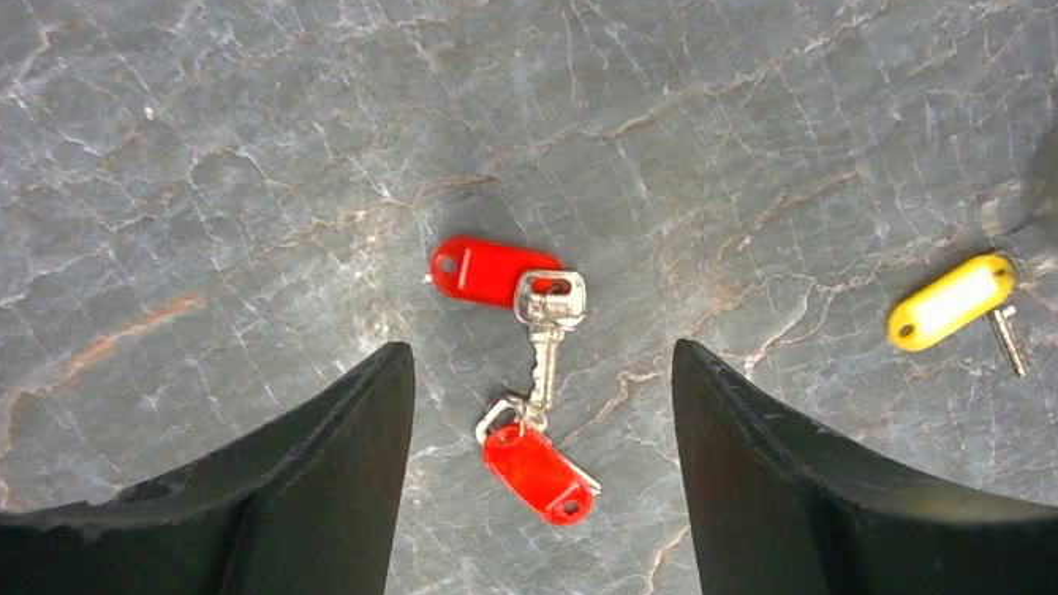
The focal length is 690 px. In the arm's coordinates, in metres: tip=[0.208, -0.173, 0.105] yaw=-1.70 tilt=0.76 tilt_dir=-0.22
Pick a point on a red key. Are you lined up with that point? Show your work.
Red key: at (481, 268)
Spot straight below the gripper: (521, 295)
Offset right in the picture: about -0.014 m
Offset up in the picture: about 0.010 m
Picture right, in the arm's axes = (cos(yaw), sin(yaw)) = (cos(-1.70), sin(-1.70)) = (-0.129, -0.992)
Picture up, in the arm's axes = (-sin(yaw), cos(yaw)) = (0.992, -0.129)
Move = offset right * picture right + offset up * picture up = -0.014 * (-0.129, -0.992) + 0.010 * (0.992, -0.129) = (0.012, 0.013) m
Goal = tip + move = (0.208, -0.173) + (0.012, 0.013) = (0.220, -0.160) m
Distance to move = sqrt(0.012^2 + 0.013^2) = 0.018 m
Lined up (within 0.02 m)? 0.018 < 0.02, so yes
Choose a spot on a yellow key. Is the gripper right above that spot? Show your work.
Yellow key: at (970, 291)
Spot straight below the gripper: (521, 295)
Offset right in the picture: about 0.165 m
Offset up in the picture: about -0.001 m
Picture right, in the arm's axes = (cos(yaw), sin(yaw)) = (cos(-1.70), sin(-1.70)) = (-0.129, -0.992)
Picture up, in the arm's axes = (-sin(yaw), cos(yaw)) = (0.992, -0.129)
Move = offset right * picture right + offset up * picture up = 0.165 * (-0.129, -0.992) + (-0.001) * (0.992, -0.129) = (-0.022, -0.164) m
Goal = tip + move = (0.208, -0.173) + (-0.022, -0.164) = (0.186, -0.337) m
Distance to move = sqrt((-0.022)^2 + (-0.164)^2) = 0.165 m
Lined up (within 0.02 m)? 0.165 >= 0.02, so no
